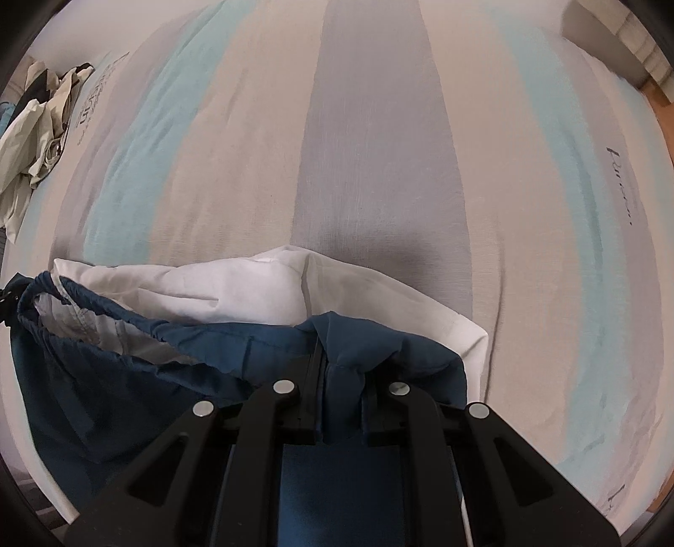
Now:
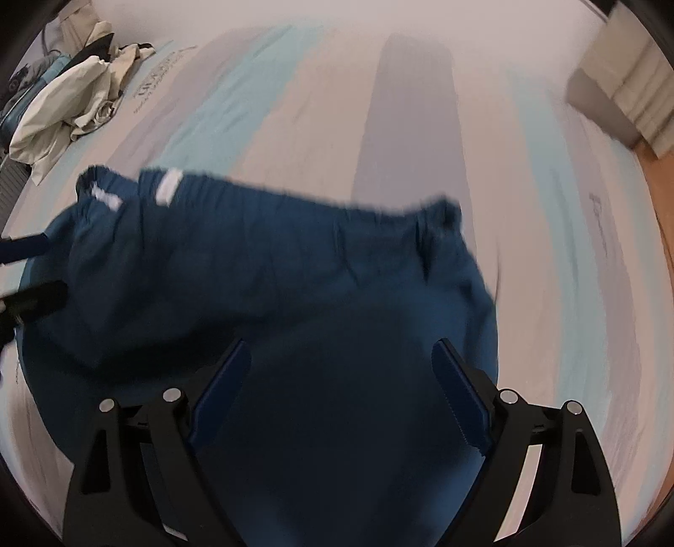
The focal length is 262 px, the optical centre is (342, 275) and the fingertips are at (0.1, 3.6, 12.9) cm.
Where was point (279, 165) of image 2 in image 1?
[210, 180]
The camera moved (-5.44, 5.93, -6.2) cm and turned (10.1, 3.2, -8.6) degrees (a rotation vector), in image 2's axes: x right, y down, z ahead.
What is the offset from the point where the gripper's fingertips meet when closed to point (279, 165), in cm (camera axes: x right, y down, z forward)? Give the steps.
Same point in image 1: (210, 180)
Lens distortion: too large to triangulate
Estimated depth ~ 29.0 cm
Right of the camera ~ -7.7 cm
Down from the camera ~ -13.3 cm
Offset = (right, down, depth) - fingertips = (-7.7, -13.3, 29.0) - (0.1, 3.6, 12.9) = (-7.8, -16.9, 16.1) cm
Between the fingers? no
